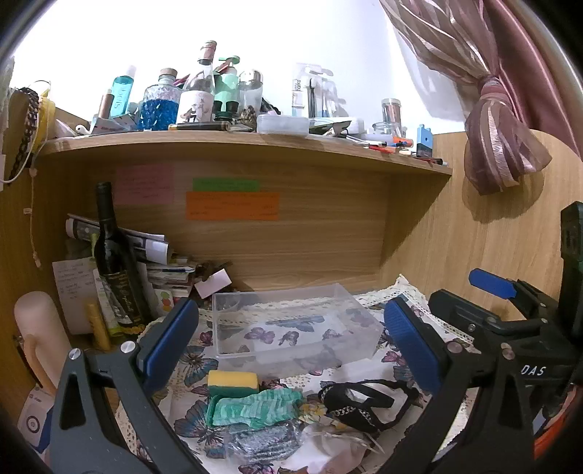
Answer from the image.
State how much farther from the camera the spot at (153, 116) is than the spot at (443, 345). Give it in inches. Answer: 6.6 in
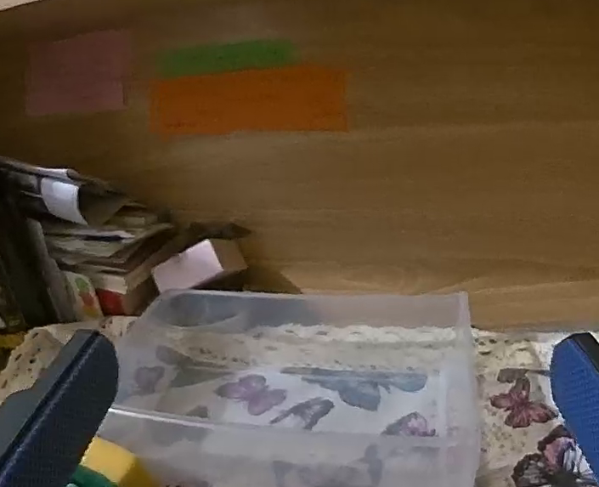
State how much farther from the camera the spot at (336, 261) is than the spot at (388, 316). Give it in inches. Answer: 4.9 in
